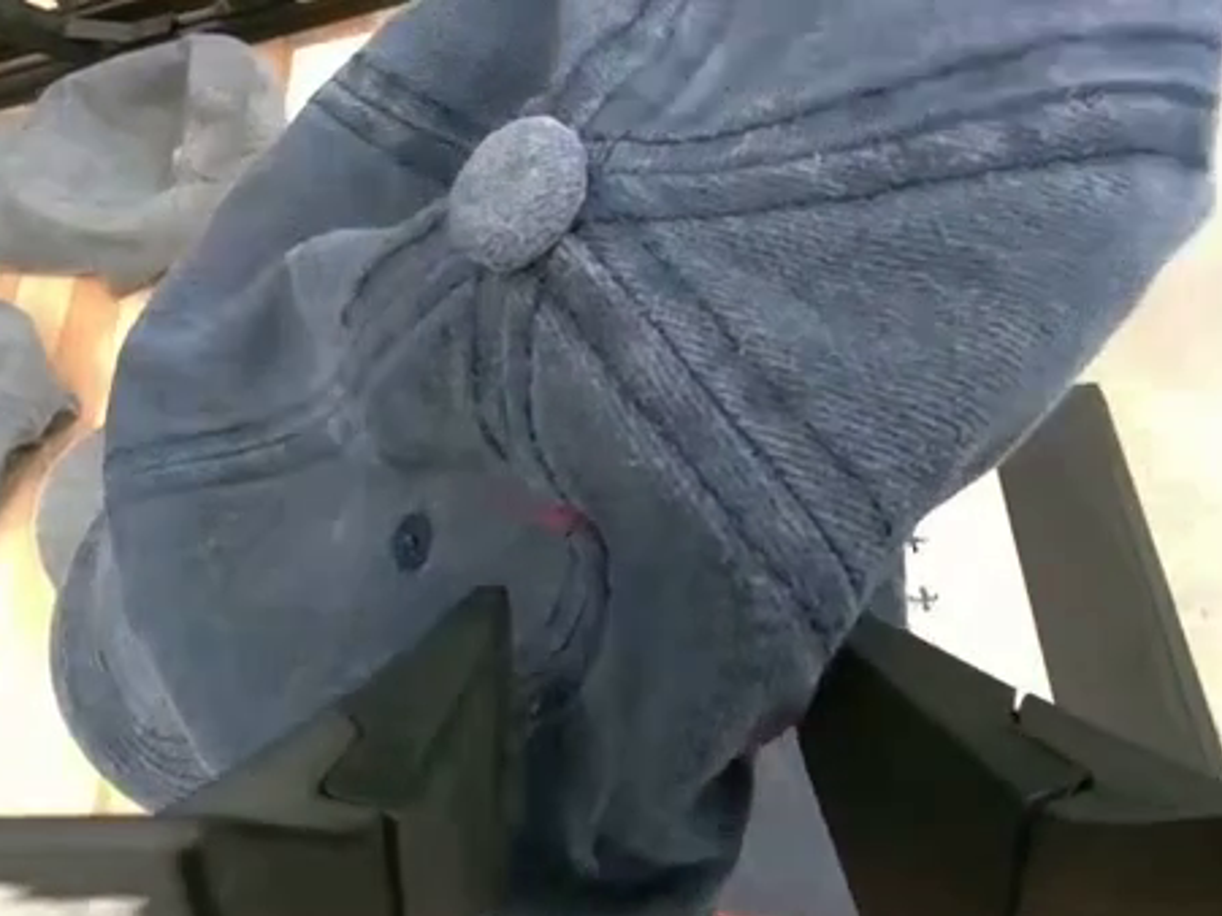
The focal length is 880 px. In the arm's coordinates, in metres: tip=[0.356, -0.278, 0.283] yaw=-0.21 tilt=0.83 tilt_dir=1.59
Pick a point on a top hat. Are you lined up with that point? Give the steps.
Top hat: pixel (643, 353)
Where the gripper would land if it went straight down: (667, 637)
Error right in the picture ≈ 0.003 m
Error up in the picture ≈ 0.019 m
Picture right, in the arm's axes = (cos(yaw), sin(yaw)) = (cos(-0.21), sin(-0.21)) = (0.978, -0.208)
Picture up, in the arm's axes = (-sin(yaw), cos(yaw)) = (0.208, 0.978)
Move = error right × picture right + error up × picture up = 0.003 × (0.978, -0.208) + 0.019 × (0.208, 0.978) = (0.007, 0.018) m
Target = tip + move = (0.356, -0.278) + (0.007, 0.018) = (0.363, -0.260) m
Distance to move = √(0.007² + 0.018²) = 0.019 m
Lined up (within 0.02 m)? 0.019 < 0.02, so yes
